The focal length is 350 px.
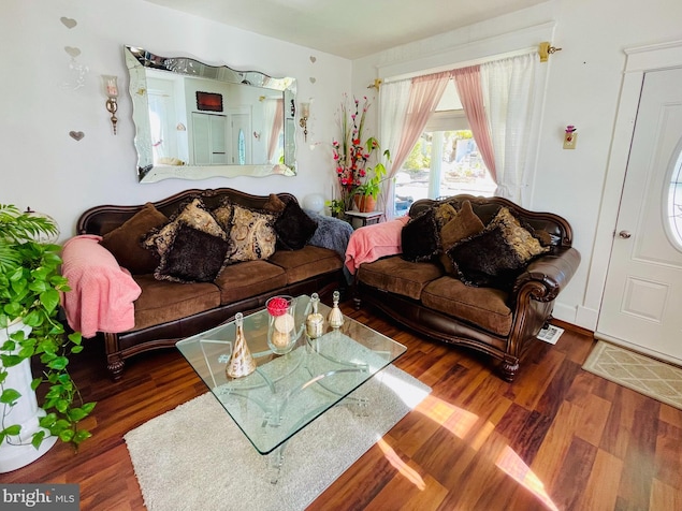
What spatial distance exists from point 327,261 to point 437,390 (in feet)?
4.98

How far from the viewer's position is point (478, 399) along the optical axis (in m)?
2.13

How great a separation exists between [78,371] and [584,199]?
3926 millimetres

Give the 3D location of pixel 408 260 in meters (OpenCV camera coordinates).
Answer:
(0.60, 0.04, 3.10)

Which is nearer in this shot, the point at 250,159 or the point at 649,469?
the point at 649,469

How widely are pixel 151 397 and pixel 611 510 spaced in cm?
237

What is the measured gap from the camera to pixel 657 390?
223 cm

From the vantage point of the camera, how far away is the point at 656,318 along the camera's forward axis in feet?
8.49

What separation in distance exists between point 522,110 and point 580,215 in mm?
1000

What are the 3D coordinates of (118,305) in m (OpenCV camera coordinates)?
(-1.32, 0.30, 2.06)

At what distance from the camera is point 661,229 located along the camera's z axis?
250 centimetres

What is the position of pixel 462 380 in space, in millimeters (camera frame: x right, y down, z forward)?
(805, 831, 2314)

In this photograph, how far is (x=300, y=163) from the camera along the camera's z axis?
405cm

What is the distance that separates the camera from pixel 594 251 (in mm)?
2812

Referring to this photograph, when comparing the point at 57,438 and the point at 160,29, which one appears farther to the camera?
the point at 160,29

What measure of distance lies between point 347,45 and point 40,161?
3007mm

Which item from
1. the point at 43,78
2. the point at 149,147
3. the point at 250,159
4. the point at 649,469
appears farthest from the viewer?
the point at 250,159

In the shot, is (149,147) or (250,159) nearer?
(149,147)

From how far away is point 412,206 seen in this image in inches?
144

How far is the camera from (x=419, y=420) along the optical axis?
6.42 feet

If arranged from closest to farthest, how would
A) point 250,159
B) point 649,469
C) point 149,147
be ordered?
point 649,469 → point 149,147 → point 250,159

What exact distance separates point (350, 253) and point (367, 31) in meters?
2.14

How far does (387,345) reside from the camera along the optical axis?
2004 millimetres
